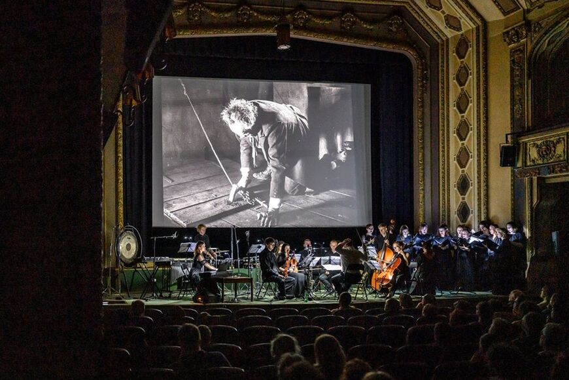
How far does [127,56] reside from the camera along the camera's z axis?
11.3ft

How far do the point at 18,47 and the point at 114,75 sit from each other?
4.45 metres

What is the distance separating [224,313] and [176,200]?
742 centimetres

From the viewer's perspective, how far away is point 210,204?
15.5m

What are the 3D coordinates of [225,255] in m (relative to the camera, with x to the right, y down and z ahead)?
(-1.41, 1.56, 15.10)

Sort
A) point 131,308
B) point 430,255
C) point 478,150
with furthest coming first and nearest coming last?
1. point 478,150
2. point 430,255
3. point 131,308

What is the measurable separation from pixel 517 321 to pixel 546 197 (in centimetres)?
760

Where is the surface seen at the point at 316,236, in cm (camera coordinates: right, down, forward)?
(82, 118, 1603)

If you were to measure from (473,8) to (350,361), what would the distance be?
12465 mm

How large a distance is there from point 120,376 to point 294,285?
864 cm

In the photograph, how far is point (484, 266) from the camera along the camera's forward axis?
1320 cm

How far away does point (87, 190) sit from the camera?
5.11 ft

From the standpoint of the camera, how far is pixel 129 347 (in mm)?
5035

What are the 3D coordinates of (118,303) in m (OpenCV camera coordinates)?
(-2.88, 1.95, 10.99)

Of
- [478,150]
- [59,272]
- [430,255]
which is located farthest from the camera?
[478,150]

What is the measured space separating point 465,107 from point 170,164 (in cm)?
715

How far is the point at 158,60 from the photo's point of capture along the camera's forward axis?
597 centimetres

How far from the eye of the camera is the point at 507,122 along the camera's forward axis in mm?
13492

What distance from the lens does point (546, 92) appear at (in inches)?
504

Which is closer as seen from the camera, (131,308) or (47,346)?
(47,346)

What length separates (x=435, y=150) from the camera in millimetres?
15875

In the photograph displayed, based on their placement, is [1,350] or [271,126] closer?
[1,350]

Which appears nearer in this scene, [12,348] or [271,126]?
[12,348]
